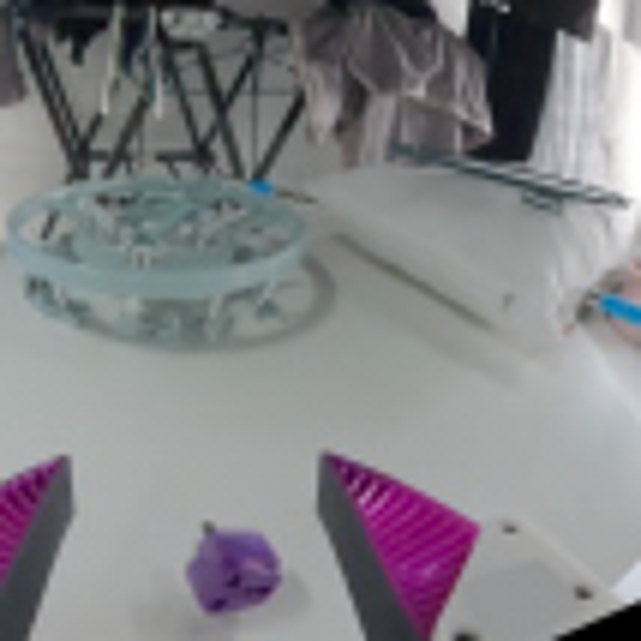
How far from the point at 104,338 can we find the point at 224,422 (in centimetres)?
14.3

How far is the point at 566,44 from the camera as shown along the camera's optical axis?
56.79 inches

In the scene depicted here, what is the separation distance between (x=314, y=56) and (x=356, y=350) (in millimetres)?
822

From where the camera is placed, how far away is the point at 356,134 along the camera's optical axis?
3.949ft

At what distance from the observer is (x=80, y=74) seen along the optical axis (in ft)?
4.270

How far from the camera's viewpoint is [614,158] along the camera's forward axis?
6.663 feet

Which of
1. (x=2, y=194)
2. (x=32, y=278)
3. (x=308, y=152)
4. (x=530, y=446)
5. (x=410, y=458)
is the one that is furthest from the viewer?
(x=308, y=152)

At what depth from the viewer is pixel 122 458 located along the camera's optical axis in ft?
1.052

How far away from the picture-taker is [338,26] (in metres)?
1.087

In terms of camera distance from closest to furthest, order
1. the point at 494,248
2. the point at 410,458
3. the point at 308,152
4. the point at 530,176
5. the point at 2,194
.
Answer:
the point at 410,458 → the point at 494,248 → the point at 530,176 → the point at 2,194 → the point at 308,152

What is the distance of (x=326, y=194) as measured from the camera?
0.668 m

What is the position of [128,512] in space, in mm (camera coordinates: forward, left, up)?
(285, 108, -118)

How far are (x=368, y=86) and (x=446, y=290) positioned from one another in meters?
0.732

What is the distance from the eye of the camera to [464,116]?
1.291 meters

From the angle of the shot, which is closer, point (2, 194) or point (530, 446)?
point (530, 446)

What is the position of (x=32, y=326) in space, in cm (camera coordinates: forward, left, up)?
(42.1, 25.5, -1.0)

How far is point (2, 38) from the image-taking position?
0.922 meters

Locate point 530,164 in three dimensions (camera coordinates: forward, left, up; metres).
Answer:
(1.465, -0.664, 0.446)

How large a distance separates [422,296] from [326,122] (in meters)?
0.672

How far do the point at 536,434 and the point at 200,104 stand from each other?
1467mm

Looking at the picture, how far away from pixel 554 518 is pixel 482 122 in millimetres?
1216

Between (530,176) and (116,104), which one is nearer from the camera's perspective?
(530,176)
